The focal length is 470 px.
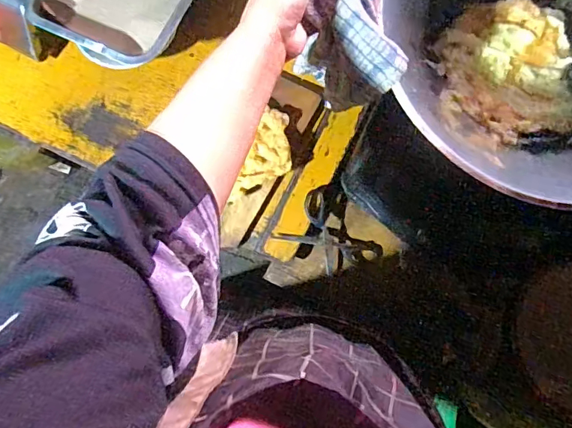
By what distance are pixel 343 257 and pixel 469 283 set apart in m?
0.189

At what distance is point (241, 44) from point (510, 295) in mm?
541

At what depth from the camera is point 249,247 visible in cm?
66.1

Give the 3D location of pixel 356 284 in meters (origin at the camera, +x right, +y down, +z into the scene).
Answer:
(0.103, 0.102, 0.696)

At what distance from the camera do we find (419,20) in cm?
53.3

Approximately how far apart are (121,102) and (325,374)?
1.927ft

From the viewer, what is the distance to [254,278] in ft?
2.245

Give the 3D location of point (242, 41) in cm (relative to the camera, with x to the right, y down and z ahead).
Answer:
(-3.5, -14.1, 37.0)

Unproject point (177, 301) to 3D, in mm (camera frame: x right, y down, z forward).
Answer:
(-70, 56, 307)

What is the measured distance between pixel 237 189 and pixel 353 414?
0.444m

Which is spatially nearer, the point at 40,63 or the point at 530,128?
the point at 530,128

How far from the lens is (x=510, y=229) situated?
2.205 ft

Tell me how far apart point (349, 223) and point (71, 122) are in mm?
443

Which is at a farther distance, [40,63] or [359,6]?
[40,63]

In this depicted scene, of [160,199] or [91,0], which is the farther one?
[91,0]

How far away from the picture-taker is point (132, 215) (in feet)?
1.017

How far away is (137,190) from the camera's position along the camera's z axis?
0.314 m

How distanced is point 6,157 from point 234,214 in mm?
952

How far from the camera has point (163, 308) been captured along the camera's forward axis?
0.295 metres

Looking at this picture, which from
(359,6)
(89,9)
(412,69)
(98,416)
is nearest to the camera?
(98,416)

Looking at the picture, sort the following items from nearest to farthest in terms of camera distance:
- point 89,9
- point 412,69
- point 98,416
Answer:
point 98,416 → point 412,69 → point 89,9

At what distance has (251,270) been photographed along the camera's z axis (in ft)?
2.236

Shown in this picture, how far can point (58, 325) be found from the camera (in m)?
0.229
